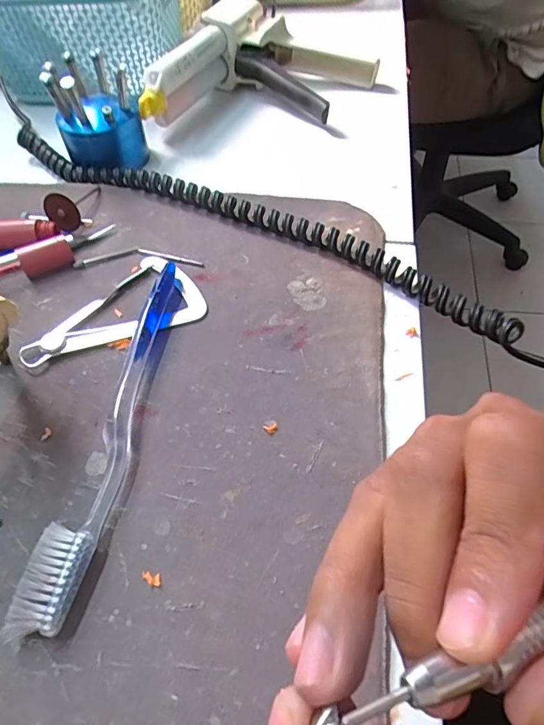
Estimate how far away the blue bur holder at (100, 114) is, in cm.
36.0
